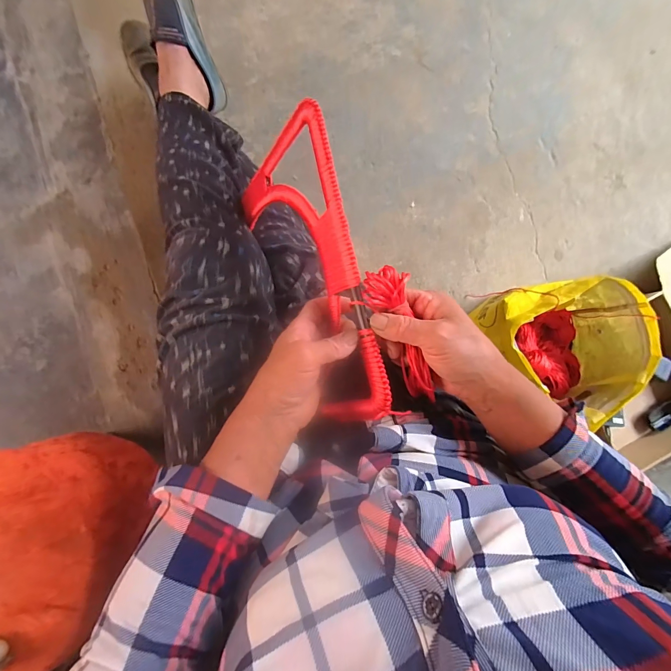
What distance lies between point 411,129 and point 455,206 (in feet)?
0.656

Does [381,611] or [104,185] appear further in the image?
[104,185]

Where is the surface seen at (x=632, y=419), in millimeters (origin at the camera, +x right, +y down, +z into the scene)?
(698, 198, 805)

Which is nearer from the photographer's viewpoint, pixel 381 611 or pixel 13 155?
pixel 381 611

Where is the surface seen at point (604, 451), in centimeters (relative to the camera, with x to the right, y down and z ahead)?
(23.2, 10.0, 29.6)

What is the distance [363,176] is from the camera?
738 mm

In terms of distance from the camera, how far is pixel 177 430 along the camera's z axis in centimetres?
35.3

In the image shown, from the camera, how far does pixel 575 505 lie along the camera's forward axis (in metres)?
0.303

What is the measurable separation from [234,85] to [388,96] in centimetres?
33.1

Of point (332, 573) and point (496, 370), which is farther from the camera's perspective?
point (496, 370)

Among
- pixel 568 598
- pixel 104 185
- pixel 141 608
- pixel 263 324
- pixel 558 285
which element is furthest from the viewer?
pixel 104 185

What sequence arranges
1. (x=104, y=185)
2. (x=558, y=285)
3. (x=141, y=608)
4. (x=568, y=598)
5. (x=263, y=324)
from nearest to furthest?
(x=568, y=598) → (x=141, y=608) → (x=263, y=324) → (x=558, y=285) → (x=104, y=185)

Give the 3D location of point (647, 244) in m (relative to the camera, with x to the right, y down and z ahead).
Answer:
(0.764, -0.223, 0.839)

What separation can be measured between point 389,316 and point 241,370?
0.176 m

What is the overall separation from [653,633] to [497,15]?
111.1 cm

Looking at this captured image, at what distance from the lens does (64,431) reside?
0.724m

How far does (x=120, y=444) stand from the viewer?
23.94 inches

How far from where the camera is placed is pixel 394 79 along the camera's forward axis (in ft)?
2.502

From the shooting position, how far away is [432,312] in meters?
0.308

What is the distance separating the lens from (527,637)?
0.181 metres

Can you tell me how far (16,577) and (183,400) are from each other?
1.219 feet

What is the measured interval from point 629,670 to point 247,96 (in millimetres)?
941

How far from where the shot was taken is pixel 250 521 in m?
0.273
